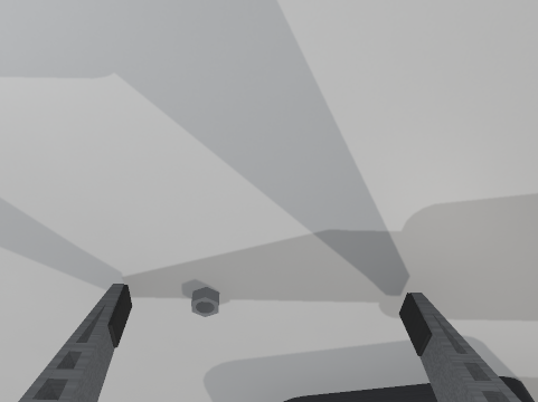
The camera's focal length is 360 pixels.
The distance separating the nut from the fingertips is 2.3 centimeters.
Distance from the fingertips to the point at 309,345: 4.0 centimeters.
